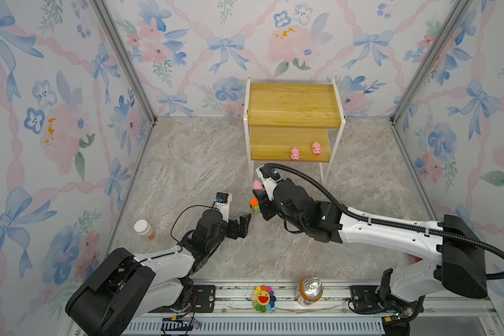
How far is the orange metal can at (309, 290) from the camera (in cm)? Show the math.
Edges: (298, 286), (320, 295)
Actual size: about 6.3 cm
Size in pixels = sqrt((320 - 298)^2 + (295 - 286)^2) = 24 px
Focal length: about 250 px
Distance from the camera = focal length * actual size / size in pixels = 250 * 6.3 / 24 = 65.6 cm
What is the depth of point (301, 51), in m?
1.000
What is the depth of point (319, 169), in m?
1.045
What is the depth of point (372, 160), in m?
1.077
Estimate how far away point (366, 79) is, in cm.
109.9
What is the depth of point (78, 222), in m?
0.758
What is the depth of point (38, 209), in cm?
61.3
